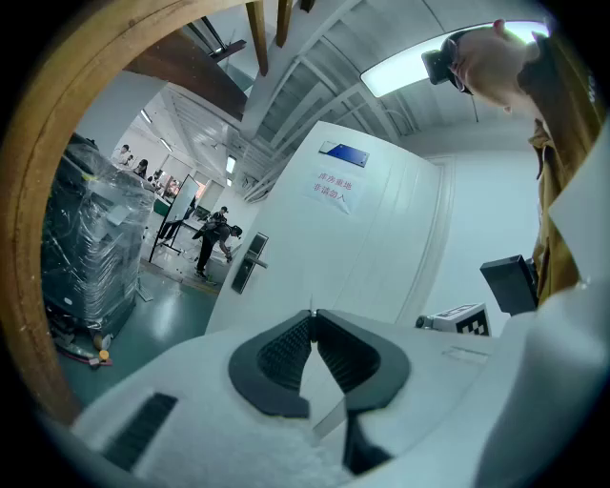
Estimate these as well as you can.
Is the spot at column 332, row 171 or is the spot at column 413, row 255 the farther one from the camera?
The spot at column 332, row 171 is more distant.

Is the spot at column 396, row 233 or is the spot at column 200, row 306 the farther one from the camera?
The spot at column 200, row 306 is more distant.

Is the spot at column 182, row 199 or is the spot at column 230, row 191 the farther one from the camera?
The spot at column 230, row 191 is more distant.

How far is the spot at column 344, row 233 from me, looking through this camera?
It's 0.690 m away.

